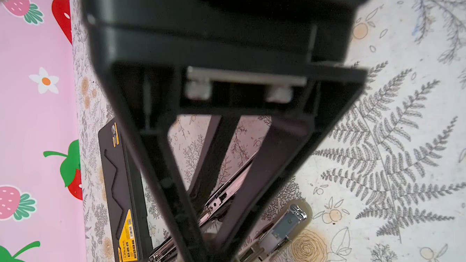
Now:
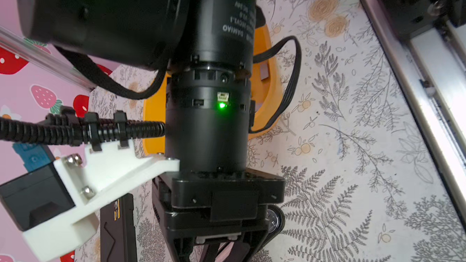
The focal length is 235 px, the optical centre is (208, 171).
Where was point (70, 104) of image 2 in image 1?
[48, 11]
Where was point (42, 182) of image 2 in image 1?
moved
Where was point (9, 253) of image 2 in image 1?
[13, 184]
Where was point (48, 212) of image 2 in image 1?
moved
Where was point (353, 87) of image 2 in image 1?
out of view
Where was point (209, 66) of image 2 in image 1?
moved
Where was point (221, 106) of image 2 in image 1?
out of view
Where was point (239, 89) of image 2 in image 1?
moved
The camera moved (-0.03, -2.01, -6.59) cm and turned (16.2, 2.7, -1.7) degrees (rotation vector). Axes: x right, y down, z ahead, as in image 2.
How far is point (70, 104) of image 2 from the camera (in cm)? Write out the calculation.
In image 1: (48, 11)
Lens distortion: small, but non-square pixels can throw off triangulation
Depth ≈ 75.2 cm
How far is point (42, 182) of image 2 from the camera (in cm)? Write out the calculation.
In image 1: it moved, so can't triangulate
Depth ≈ 12.0 cm
